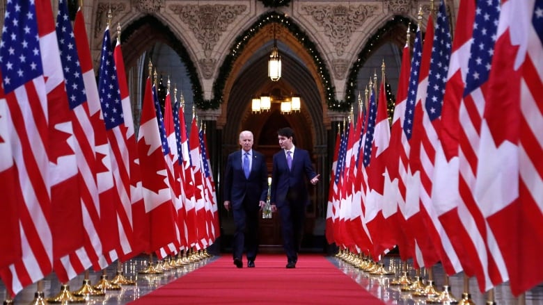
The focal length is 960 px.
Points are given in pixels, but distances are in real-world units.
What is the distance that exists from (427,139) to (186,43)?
1592 cm

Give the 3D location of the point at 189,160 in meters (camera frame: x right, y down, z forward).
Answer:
(-1.54, 0.16, 18.03)

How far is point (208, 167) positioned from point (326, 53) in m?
4.54

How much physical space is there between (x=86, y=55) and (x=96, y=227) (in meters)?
1.73

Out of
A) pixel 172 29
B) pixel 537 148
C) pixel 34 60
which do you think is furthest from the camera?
pixel 172 29

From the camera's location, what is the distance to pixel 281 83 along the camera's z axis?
39.3 m

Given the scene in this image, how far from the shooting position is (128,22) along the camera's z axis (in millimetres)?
23922

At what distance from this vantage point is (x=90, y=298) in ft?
28.4

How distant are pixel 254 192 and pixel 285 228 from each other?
0.75 meters

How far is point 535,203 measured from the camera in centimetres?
585

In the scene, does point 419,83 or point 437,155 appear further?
point 419,83

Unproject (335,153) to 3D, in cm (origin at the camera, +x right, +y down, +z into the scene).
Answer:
(157, 2, 2367)

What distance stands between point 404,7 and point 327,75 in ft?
8.46

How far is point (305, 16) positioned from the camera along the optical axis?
2434 cm

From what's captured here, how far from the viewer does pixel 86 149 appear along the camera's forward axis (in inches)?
353

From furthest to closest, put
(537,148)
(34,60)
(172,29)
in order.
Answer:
(172,29) → (34,60) → (537,148)

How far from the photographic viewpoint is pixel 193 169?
18781mm

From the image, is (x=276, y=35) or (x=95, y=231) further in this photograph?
(x=276, y=35)

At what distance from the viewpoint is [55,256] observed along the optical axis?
7.73 meters

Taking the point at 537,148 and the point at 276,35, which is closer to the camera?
the point at 537,148

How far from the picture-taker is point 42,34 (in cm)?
769

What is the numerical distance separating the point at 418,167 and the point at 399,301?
1.67 meters

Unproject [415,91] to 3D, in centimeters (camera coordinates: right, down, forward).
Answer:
(153, -65, 1018)
